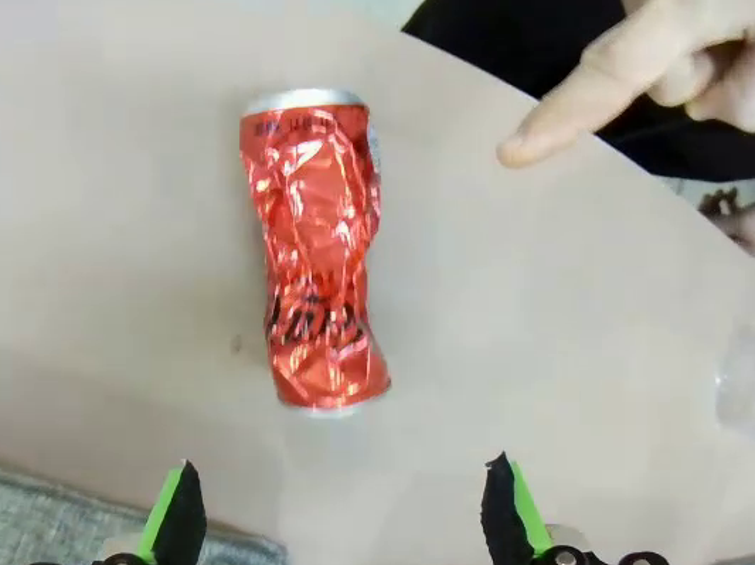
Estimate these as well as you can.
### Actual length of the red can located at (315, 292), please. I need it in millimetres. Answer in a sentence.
The longest visible dimension of the red can located at (315, 292) is 126 mm.

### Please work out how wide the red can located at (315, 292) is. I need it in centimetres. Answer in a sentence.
A grasp on the red can located at (315, 292) requires a jaw opening of about 4.2 cm.

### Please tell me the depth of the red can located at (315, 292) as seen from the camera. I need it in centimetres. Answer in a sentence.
In camera coordinates, the red can located at (315, 292) has a depth of 19.7 cm.

